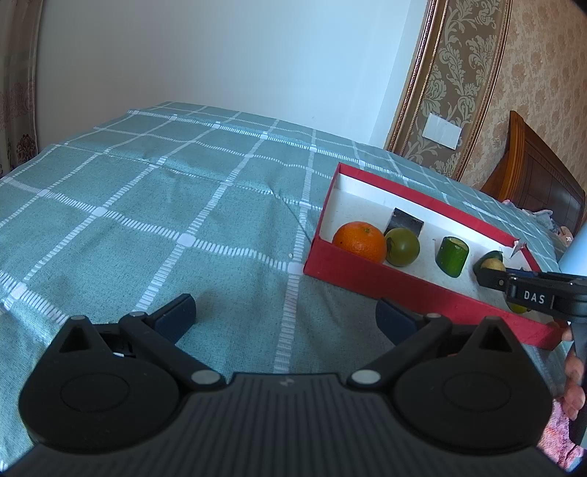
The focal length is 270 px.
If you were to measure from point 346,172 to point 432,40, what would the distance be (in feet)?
2.248

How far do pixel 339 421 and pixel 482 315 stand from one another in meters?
0.193

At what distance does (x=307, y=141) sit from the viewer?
50.3cm

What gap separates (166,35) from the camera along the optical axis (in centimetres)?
58.4

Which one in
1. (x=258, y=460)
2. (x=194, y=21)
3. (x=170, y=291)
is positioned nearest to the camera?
(x=258, y=460)

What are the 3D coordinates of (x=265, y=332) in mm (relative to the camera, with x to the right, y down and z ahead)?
(-12, 58, 151)

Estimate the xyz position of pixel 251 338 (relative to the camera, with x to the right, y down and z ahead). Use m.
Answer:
(-0.019, 0.060, 0.146)

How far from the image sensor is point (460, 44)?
607 millimetres

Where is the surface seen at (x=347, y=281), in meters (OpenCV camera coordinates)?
(0.044, 0.035, 0.191)

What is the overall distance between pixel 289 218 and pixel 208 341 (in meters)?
0.148

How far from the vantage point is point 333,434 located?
0.042 m

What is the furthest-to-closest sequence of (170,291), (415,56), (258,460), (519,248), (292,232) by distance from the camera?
1. (415,56)
2. (519,248)
3. (292,232)
4. (170,291)
5. (258,460)

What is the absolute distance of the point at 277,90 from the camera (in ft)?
2.438

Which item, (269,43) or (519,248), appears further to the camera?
(269,43)

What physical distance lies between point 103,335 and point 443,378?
109 mm

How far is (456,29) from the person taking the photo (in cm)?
57.4

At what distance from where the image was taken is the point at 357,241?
194 millimetres

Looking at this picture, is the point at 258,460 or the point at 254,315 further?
the point at 254,315

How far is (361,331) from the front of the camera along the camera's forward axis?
167 millimetres

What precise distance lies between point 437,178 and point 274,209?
482mm

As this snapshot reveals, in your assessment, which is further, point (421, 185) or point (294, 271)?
point (421, 185)

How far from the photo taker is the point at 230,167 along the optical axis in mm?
323

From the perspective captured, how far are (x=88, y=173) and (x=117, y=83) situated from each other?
63.3cm
